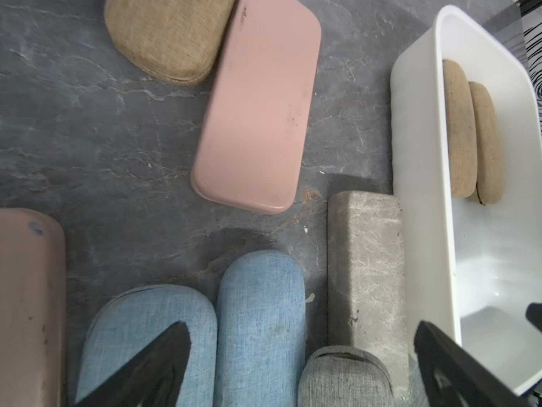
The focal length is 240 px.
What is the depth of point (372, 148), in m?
0.263
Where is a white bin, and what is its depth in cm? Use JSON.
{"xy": [481, 260], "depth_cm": 35.1}
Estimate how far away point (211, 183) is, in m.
0.146
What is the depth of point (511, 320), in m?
0.329
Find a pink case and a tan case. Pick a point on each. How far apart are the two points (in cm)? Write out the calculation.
Pink case: pixel (247, 166), depth ≈ 15.7 cm
Tan case: pixel (22, 287), depth ≈ 10.1 cm
Difference in the image plane ≈ 9.8 cm
Depth difference = 15.7 − 10.1 = 5.6 cm
Straight-line distance = √(difference in the image plane² + depth difference²) = √(9.8² + 5.6²) = 11.3 cm
